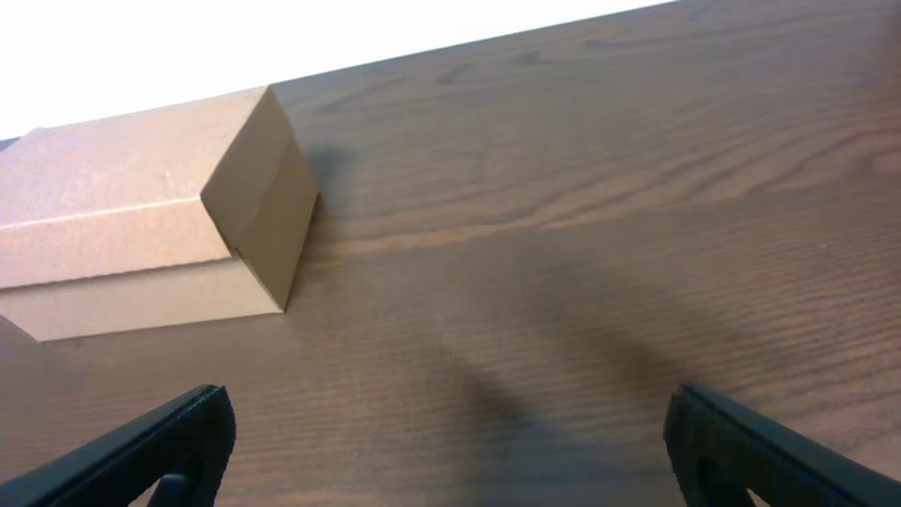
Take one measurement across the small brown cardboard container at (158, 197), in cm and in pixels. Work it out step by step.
Physical size ≈ 15.3 cm
Edges: (141, 112), (167, 325)
Apparent size = √((167 - 141)² + (325 - 112)²) = 215 px
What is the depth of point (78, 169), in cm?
28.3
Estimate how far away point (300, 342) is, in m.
0.288
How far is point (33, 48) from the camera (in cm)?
55.5
